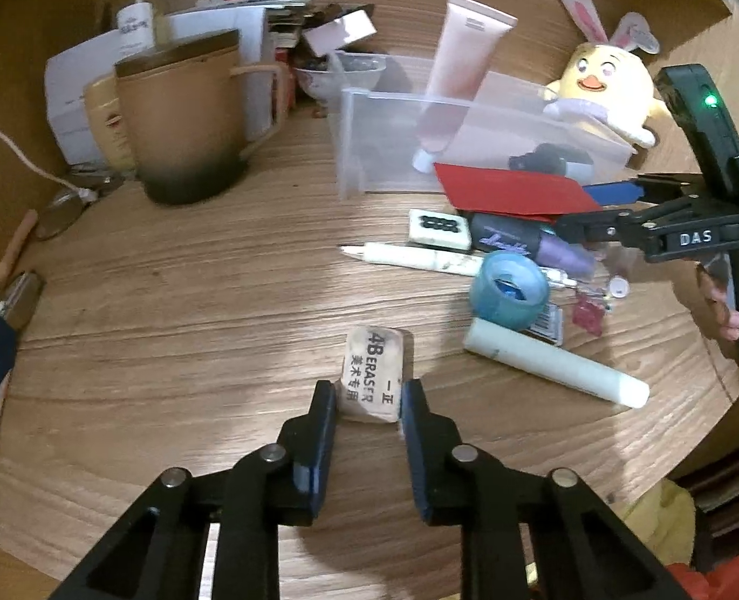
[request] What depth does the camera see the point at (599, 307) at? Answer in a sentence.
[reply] It's about 173 mm away.
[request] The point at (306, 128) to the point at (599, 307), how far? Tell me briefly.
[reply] Roughly 298 mm.
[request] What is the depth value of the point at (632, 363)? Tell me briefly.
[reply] About 150 mm.
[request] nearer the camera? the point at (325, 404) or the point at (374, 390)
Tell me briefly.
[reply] Closer: the point at (325, 404)
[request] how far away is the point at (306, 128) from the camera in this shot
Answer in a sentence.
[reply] The point at (306, 128) sits about 296 mm away.
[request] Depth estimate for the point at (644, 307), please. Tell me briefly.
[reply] Looks like 182 mm.
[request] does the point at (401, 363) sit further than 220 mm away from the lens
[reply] no
